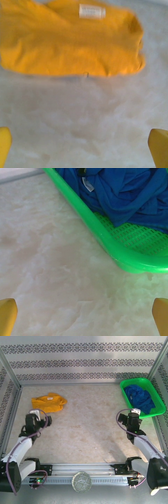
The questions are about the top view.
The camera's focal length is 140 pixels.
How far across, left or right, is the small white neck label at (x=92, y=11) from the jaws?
Right by 2.2 centimeters.
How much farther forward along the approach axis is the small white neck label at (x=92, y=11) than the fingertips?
Roughly 20.2 centimeters.
